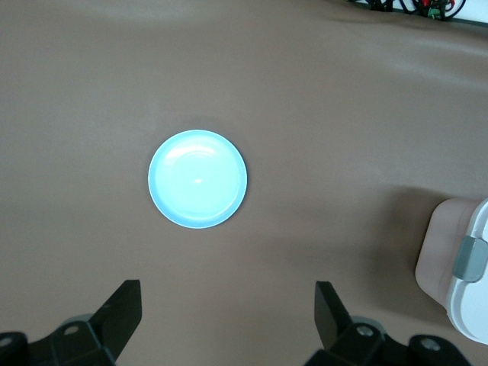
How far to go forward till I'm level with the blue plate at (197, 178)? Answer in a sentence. Depth-wise, along the approach, the blue plate at (197, 178) lies in front of the fingers by 40.7 cm.
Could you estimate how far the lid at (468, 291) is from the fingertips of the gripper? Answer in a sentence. The gap from the gripper tips to the lid at (468, 291) is around 44.4 cm.
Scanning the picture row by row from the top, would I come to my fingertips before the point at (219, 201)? No.
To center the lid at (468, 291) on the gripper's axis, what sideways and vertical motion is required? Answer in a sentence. The alignment correction needed for the lid at (468, 291) in the tool frame is 33.9 cm right and 11.7 cm down.
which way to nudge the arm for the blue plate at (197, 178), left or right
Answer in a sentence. To line up with the blue plate at (197, 178), the gripper must shift left.
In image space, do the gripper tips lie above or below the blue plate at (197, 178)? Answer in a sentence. In the photo, the gripper tips are below the blue plate at (197, 178).
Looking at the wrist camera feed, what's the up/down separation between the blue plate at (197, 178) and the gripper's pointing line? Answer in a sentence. For the arm to point straight at the blue plate at (197, 178), its up/down shift in the gripper's own frame is 4.1 cm up.
